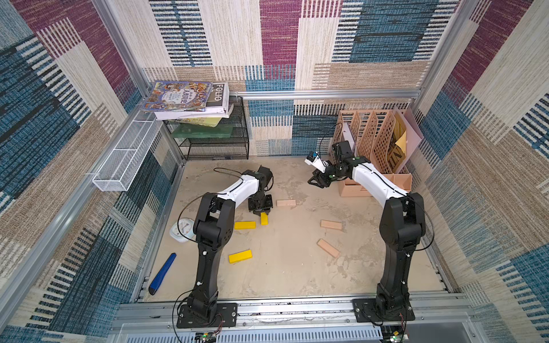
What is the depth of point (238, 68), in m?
0.876
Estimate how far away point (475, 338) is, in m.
0.709
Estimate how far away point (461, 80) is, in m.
0.770
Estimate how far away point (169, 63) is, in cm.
85.3
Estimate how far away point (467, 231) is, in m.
0.761
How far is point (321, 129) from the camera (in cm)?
114.1
